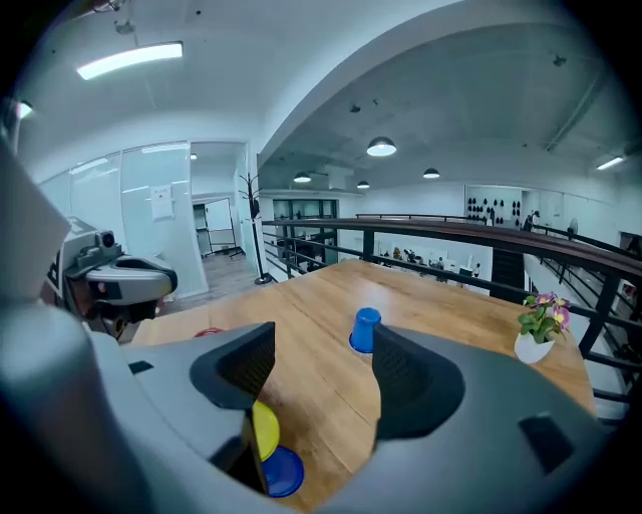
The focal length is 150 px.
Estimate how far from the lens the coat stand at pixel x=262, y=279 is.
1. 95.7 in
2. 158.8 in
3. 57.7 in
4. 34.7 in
1

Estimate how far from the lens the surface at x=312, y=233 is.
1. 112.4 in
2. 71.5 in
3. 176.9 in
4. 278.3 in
4

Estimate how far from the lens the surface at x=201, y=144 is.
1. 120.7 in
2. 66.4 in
2

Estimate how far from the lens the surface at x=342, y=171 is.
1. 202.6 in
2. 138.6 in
1

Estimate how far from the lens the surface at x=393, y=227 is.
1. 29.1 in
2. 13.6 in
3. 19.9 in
1

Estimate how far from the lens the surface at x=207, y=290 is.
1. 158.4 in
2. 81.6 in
2

